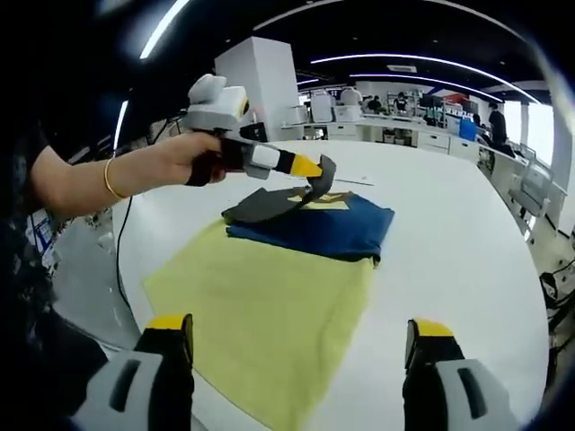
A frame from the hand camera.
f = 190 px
In the real scene, the yellow template at (269,314) and the surface at (274,95) are separated by 318 centimetres, point to point.
In the real scene, the surface at (445,228) and the surface at (299,108) are separated by 268 centimetres, point to point.
In the real scene, the surface at (320,252) and the surface at (154,303) are separated by 29 centimetres, point to point.
In the real scene, the surface at (361,100) and the surface at (168,206) are separated by 463 centimetres, point to point.
